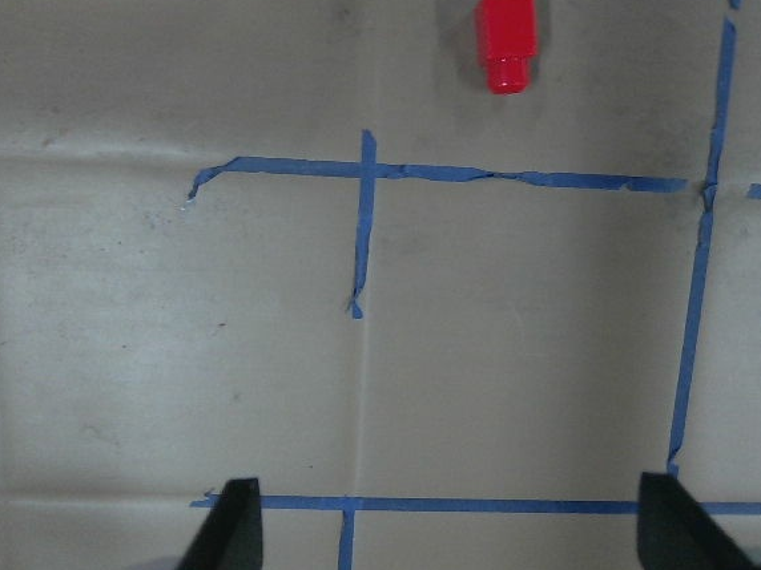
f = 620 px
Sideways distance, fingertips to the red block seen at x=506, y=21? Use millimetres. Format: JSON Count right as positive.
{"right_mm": 51}

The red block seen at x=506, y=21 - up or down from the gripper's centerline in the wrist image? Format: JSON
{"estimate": "up"}

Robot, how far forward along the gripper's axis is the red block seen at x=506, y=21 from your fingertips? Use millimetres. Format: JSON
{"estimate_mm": 236}

